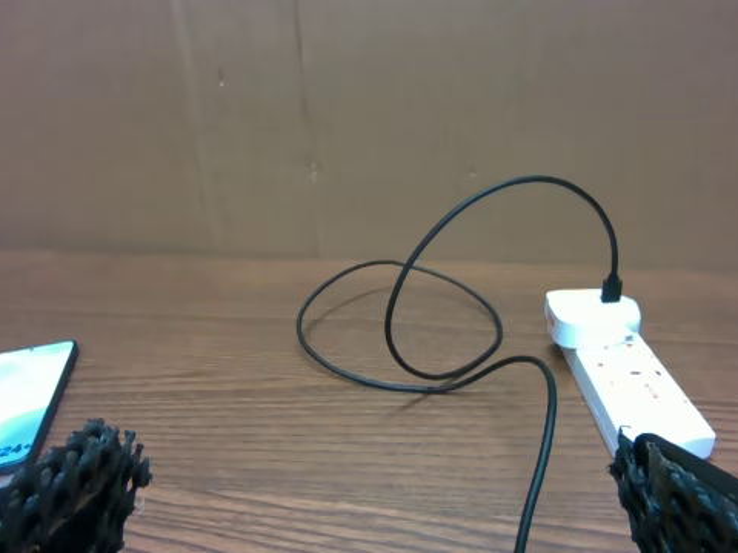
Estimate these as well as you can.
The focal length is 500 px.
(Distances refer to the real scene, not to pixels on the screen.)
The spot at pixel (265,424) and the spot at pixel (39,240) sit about 56.2 cm from each other.
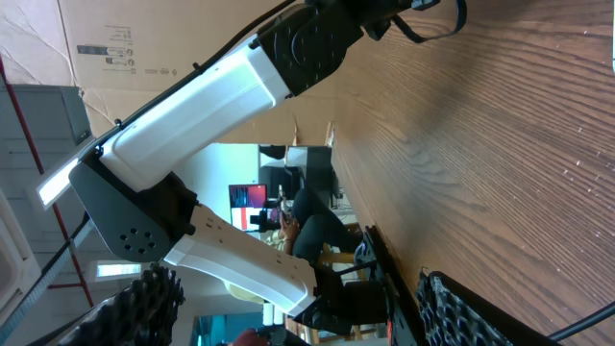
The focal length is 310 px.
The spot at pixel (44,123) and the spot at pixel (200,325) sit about 280.0 cm from each other.
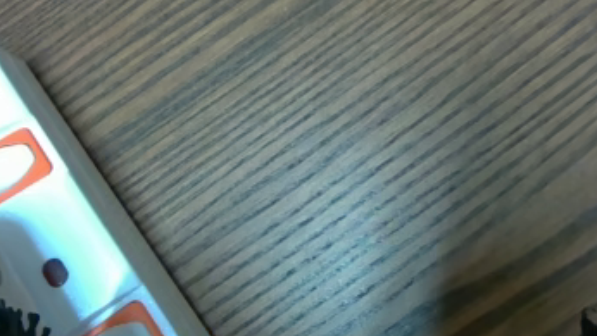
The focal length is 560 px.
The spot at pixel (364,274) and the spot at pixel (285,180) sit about 3.2 cm from each other.
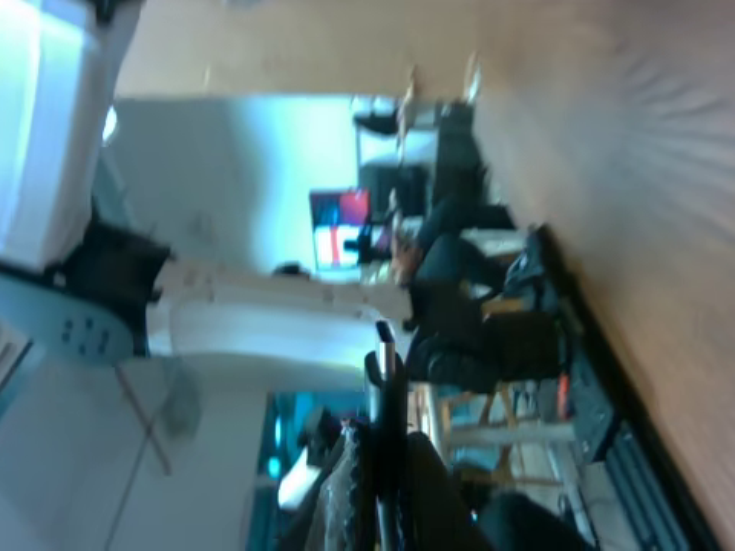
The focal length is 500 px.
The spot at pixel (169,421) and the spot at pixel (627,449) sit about 372.9 cm from each other.
